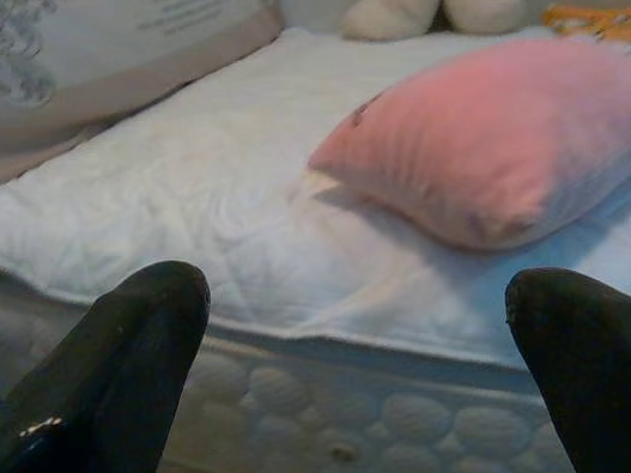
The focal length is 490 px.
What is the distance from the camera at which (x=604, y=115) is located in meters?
0.41

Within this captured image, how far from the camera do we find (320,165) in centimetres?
51.5

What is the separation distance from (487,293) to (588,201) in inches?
4.58

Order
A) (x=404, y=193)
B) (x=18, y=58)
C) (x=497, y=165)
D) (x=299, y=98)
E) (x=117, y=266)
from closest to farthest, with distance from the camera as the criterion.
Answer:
(x=497, y=165) < (x=404, y=193) < (x=117, y=266) < (x=18, y=58) < (x=299, y=98)

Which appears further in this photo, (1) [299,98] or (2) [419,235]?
(1) [299,98]

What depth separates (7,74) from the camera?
26.35 inches

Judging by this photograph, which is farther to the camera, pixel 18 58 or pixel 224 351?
pixel 18 58

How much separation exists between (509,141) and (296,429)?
1.155ft

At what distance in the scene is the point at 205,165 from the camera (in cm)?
63.6

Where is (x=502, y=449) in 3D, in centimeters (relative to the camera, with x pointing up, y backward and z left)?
(-19.7, -44.4, -17.3)

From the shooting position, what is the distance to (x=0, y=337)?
0.58 m

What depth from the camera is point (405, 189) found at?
0.42 meters

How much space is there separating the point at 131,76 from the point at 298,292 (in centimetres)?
59.9

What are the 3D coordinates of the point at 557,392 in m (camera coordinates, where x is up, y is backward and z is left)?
(-0.027, -0.084, -0.042)

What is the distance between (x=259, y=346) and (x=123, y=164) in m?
0.34

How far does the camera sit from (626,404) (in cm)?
6.6

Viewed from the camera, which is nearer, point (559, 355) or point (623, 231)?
point (559, 355)

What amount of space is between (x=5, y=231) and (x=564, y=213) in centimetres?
57.7

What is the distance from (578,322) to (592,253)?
1.348ft

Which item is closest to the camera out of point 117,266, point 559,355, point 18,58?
point 559,355

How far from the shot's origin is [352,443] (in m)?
0.50

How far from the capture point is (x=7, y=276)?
21.30 inches

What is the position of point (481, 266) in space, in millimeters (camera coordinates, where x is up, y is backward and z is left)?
(-27, -432, -149)
